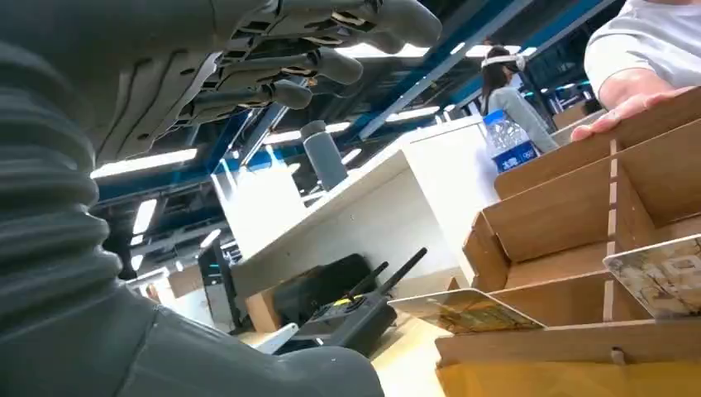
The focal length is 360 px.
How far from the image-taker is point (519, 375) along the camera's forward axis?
0.181 metres

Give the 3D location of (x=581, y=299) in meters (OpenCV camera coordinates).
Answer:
(0.113, 0.048, 0.173)

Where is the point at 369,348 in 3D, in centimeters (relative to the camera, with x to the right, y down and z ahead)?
(2.5, 18.8, 45.6)

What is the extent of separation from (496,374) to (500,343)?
22 millimetres

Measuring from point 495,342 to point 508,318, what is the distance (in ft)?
0.083

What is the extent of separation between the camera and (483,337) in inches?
7.42

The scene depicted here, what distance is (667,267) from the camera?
11.3 centimetres

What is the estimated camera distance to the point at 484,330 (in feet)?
0.618

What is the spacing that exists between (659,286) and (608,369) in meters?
0.051

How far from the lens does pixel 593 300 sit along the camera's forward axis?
169 mm

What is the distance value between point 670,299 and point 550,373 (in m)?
0.068

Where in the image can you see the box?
(579, 214)

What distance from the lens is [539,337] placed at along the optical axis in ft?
0.543

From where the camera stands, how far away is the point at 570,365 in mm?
161

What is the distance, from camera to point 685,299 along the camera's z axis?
0.120 m
